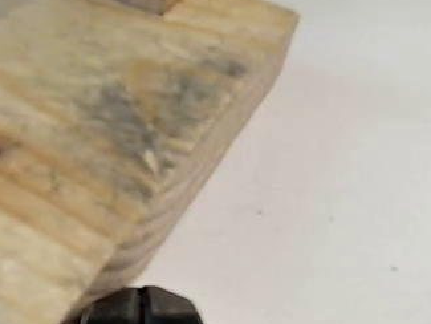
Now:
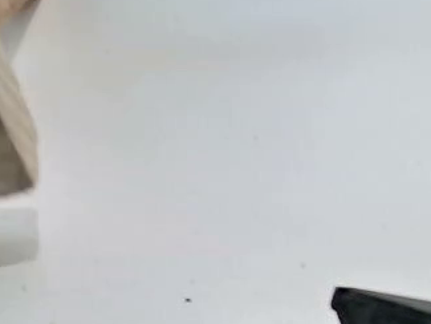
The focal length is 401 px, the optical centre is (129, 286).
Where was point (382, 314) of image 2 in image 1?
on the gripper
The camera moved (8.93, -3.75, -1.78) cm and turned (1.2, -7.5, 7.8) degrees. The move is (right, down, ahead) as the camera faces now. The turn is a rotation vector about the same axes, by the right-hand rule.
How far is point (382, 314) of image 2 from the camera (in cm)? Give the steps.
Match in image 1: it moves with the camera, so can't triangulate
Depth ≈ 8.0 cm
